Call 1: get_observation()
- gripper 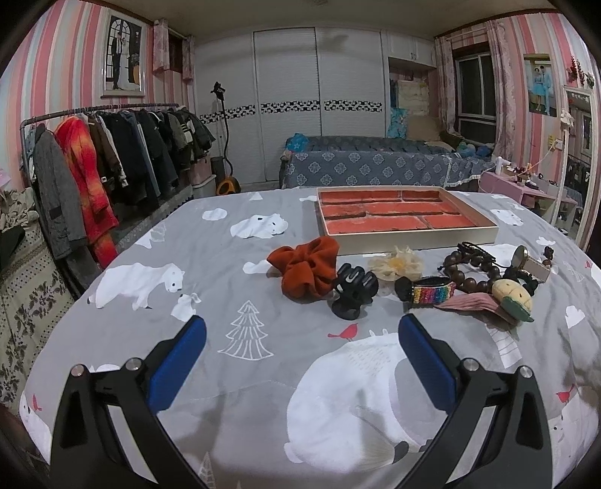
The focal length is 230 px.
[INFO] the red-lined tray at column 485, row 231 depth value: 12 in
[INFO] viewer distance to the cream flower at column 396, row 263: 10 in
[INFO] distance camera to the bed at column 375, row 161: 60 in
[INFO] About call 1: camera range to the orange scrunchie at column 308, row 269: 10 in
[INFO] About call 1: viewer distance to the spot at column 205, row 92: 111 in
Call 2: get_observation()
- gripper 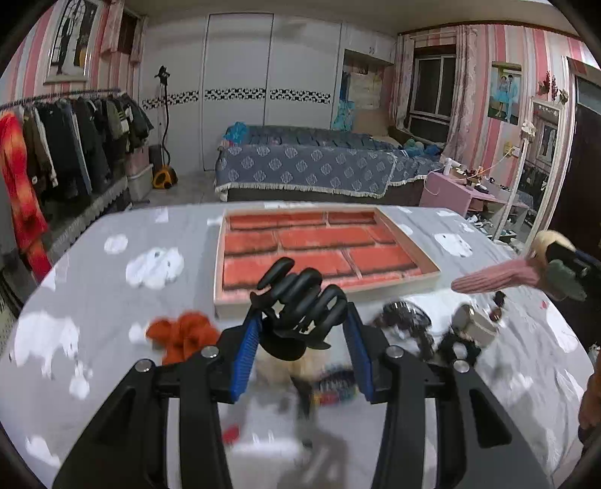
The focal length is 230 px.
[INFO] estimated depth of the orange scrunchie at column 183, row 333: 8 in
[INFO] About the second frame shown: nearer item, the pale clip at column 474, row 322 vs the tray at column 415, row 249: the pale clip
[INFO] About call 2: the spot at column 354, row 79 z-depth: 116 in
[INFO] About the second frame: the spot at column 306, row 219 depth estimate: 19 in
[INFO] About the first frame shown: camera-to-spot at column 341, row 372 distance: 7 in
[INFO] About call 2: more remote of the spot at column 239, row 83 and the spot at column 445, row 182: the spot at column 239, row 83
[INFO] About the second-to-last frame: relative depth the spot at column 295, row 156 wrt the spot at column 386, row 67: -45 in
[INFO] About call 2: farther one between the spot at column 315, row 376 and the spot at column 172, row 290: the spot at column 172, row 290
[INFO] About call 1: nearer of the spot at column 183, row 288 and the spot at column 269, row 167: the spot at column 183, row 288
